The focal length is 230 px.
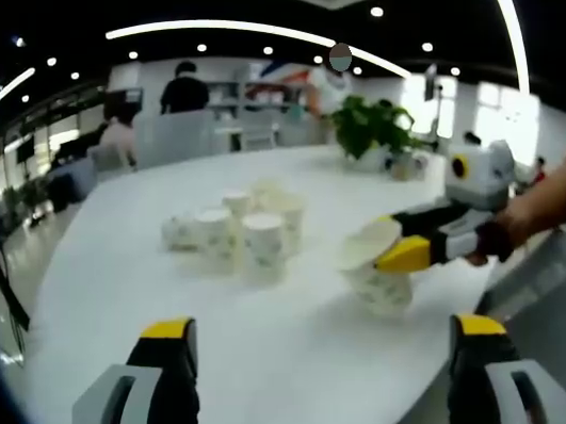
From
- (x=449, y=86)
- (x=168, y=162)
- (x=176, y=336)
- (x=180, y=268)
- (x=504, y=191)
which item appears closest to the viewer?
(x=176, y=336)

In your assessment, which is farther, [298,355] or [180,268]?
[180,268]

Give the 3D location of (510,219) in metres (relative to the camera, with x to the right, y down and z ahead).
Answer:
(0.239, 0.005, 0.150)

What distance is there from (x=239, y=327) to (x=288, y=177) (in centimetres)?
59.1

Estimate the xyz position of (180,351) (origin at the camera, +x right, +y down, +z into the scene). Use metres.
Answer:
(-0.046, 0.057, 0.076)

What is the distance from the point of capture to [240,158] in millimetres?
1071

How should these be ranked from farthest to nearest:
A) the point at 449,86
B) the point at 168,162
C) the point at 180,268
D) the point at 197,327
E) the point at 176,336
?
the point at 449,86
the point at 168,162
the point at 180,268
the point at 197,327
the point at 176,336

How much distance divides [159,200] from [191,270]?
360mm

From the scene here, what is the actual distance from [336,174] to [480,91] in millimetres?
5567

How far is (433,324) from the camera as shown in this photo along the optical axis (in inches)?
7.97

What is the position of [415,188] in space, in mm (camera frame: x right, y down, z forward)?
(458, -89, 695)

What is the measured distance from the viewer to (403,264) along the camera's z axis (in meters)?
0.166

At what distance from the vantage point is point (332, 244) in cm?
37.8

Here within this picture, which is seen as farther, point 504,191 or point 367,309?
point 367,309

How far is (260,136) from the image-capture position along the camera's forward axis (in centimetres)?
304.1

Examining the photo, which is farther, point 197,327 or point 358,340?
point 197,327

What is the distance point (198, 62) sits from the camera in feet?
13.388

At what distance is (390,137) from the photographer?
29.00 inches

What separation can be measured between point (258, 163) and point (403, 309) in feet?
2.795

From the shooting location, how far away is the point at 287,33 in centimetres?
333.9

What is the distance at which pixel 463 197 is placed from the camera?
0.616ft

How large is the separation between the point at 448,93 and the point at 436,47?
129.0cm

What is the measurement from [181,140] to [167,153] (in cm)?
10.1
